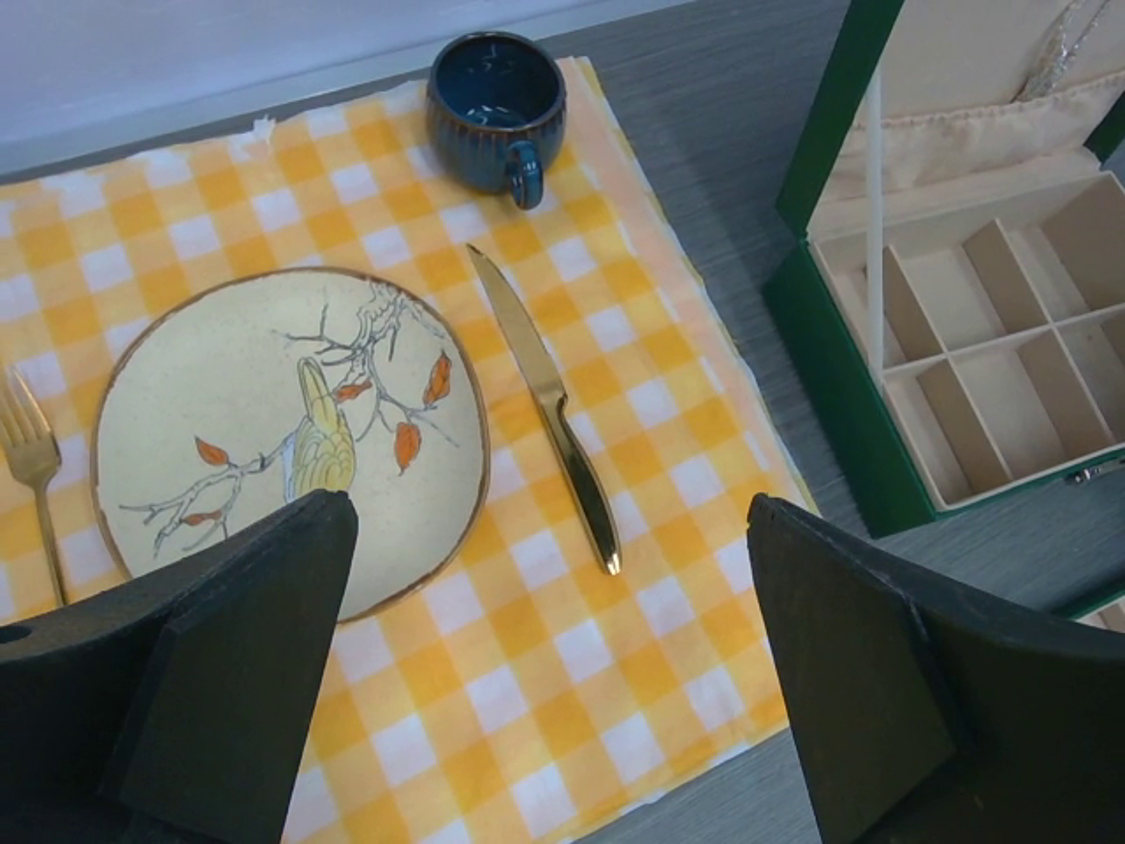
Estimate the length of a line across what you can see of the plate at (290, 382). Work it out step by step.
Physical size: about 19.7 cm
Edge pixels: (104, 395), (488, 474)
Size in pixels = sqrt((488 - 104)^2 + (474 - 395)^2) = 392 px
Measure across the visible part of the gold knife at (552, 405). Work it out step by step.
Physical size: about 19.6 cm
Edge pixels: (493, 263), (620, 566)
Size in pixels = sqrt((620 - 493)^2 + (566 - 263)^2) = 329 px
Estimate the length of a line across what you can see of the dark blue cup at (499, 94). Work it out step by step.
Physical size: about 9.1 cm
Edge pixels: (467, 184), (521, 37)
Size in pixels = sqrt((521 - 467)^2 + (184 - 37)^2) = 157 px
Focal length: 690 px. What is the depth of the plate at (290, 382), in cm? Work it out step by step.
Distance from the camera = focal length * physical size / size in pixels = 690 * 19.7 / 392 = 34.7 cm
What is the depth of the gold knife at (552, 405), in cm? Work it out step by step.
Distance from the camera = focal length * physical size / size in pixels = 690 * 19.6 / 329 = 41.1 cm
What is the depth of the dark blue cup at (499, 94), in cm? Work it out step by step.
Distance from the camera = focal length * physical size / size in pixels = 690 * 9.1 / 157 = 40.0 cm
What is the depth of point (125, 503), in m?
0.34
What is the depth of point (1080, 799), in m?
0.06
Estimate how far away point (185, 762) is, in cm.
8.3
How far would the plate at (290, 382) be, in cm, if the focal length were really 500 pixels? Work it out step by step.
Distance from the camera = focal length * physical size / size in pixels = 500 * 19.7 / 392 = 25.1 cm
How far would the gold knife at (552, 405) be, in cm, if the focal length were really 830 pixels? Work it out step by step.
Distance from the camera = focal length * physical size / size in pixels = 830 * 19.6 / 329 = 49.4 cm
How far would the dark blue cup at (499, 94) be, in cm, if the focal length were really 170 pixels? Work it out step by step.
Distance from the camera = focal length * physical size / size in pixels = 170 * 9.1 / 157 = 9.9 cm
